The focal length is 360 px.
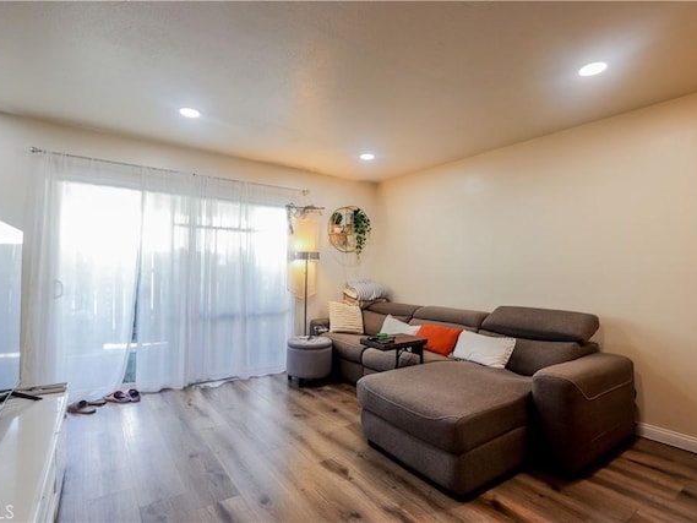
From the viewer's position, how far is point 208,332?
12.5 feet

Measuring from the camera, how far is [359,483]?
212cm

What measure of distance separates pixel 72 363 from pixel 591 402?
4.09 meters

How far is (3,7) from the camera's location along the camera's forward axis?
1.70m

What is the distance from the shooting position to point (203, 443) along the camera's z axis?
253cm

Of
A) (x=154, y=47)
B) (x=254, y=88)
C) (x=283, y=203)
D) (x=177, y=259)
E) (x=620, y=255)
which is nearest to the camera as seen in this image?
(x=154, y=47)

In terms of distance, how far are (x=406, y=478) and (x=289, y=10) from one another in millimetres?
2678

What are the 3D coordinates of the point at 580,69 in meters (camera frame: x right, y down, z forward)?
(1.45, -1.21, 2.28)

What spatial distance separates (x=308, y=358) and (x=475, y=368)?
1700 millimetres

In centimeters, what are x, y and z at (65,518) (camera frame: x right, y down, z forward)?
(-142, 129, 174)

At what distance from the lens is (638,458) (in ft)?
8.20

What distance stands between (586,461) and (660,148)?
2.32 meters

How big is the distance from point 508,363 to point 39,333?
403 cm

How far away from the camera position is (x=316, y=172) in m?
4.70

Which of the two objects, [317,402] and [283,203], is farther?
[283,203]

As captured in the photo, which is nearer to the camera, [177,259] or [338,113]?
[338,113]

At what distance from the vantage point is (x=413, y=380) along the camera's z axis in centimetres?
253

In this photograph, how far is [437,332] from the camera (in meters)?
3.65

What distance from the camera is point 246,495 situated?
6.52ft

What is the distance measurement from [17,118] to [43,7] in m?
1.84

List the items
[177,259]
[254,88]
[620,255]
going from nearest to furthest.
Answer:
[254,88] → [620,255] → [177,259]

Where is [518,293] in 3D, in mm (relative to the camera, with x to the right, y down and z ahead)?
(1684, 317, 3589)

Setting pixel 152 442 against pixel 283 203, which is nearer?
pixel 152 442
